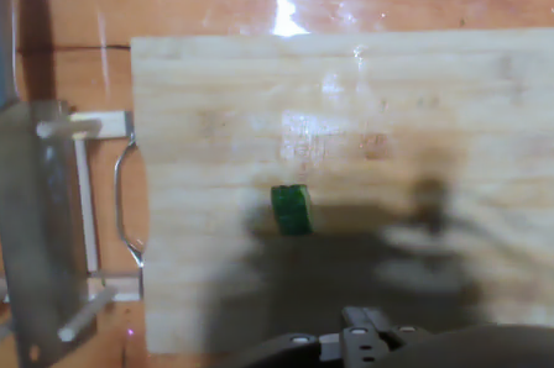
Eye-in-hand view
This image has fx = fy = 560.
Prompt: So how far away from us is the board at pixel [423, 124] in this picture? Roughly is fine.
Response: approx. 41 cm

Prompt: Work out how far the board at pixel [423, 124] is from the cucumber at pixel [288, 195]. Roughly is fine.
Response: approx. 11 cm

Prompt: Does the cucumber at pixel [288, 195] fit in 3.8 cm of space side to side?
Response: yes

